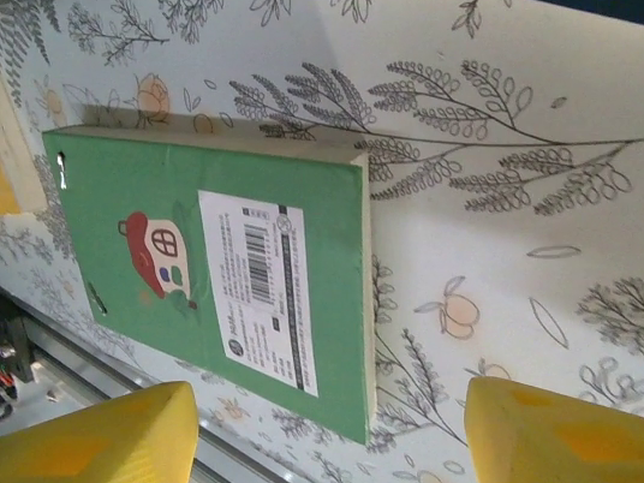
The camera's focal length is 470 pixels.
Could you estimate how far the spot at (494,239) is from the camera?
(A) 0.239 meters
(B) 0.113 meters
(C) 0.053 meters
Answer: B
Not the pixel distance, the real one: how far is the worktop at (514,210) from the spot at (454,159)?
Answer: 0.018 meters
What is the distance between the spot at (410,156) and the spot at (184,364), measured point to point?
(A) 0.042 meters
(B) 0.082 meters
(C) 0.162 meters
(D) 0.021 meters
Answer: C
Tell me how far into the scene the worktop at (514,210) sits, measured from the camera.
(A) 0.056 meters
(B) 0.107 meters
(C) 0.029 meters
Answer: B
How far away does the spot at (490,216) sit from the point where this was shot?
(A) 0.172 meters
(B) 0.046 meters
(C) 0.111 meters
(D) 0.071 meters
Answer: C
